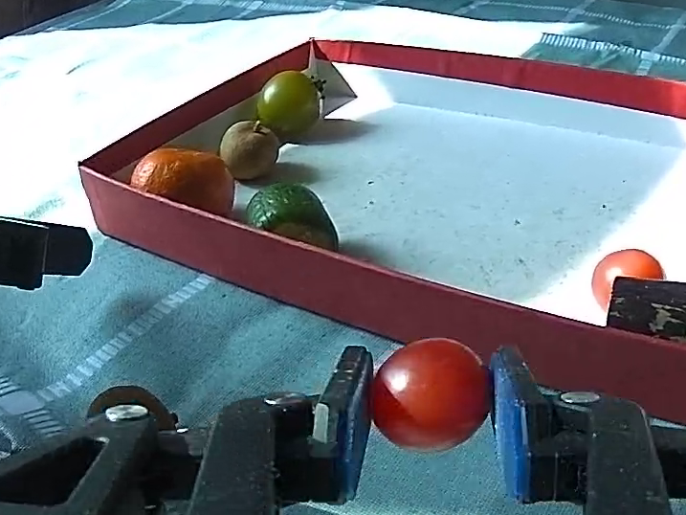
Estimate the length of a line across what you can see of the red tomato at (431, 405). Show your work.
True span ≈ 1.9 cm
Endpoints: (431, 338), (431, 451)
Span in the image = 451 - 338 = 113 px
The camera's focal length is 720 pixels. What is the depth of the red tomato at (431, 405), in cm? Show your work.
Distance from the camera = focal length × true span / span in the image = 720 × 1.9 / 113 = 12.1 cm
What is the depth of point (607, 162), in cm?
33.9
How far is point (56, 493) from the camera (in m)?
0.07
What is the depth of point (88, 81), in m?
0.48
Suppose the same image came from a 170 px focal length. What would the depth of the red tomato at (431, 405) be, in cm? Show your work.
Distance from the camera = focal length × true span / span in the image = 170 × 1.9 / 113 = 2.9 cm
